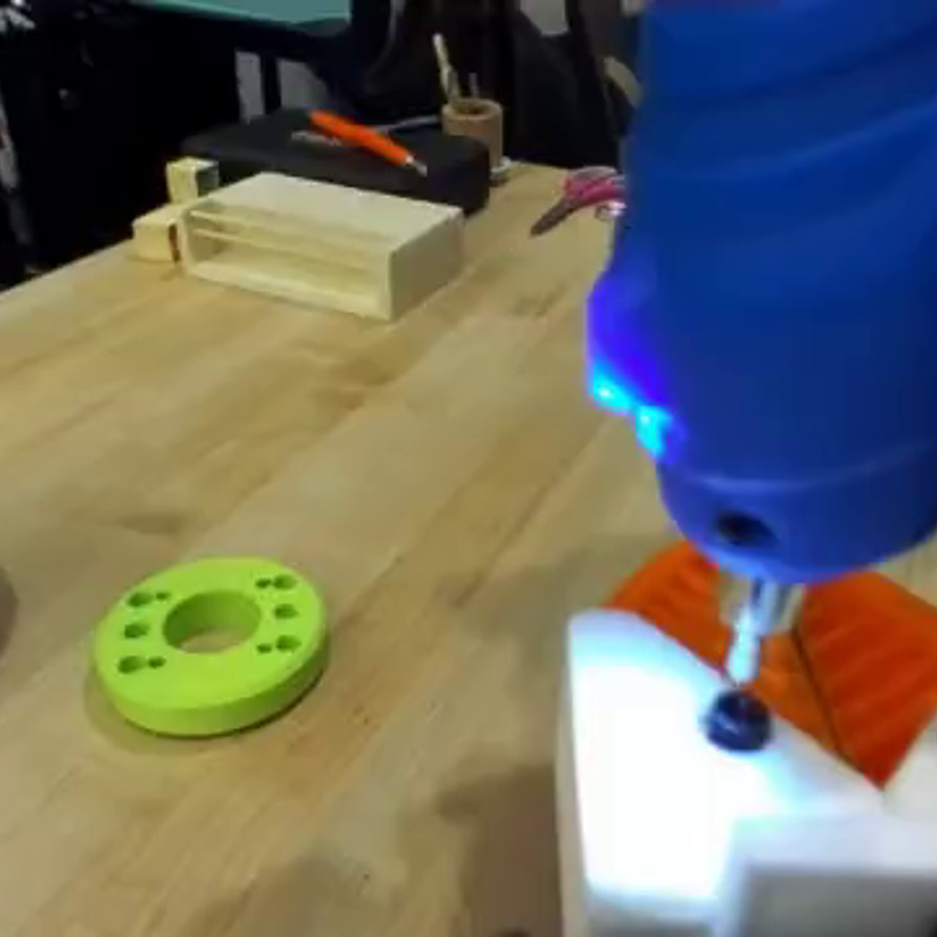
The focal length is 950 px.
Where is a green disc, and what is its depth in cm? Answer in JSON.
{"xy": [209, 646], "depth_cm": 38.7}
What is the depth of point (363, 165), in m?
0.783
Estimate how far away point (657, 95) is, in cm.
11.1
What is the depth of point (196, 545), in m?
0.450
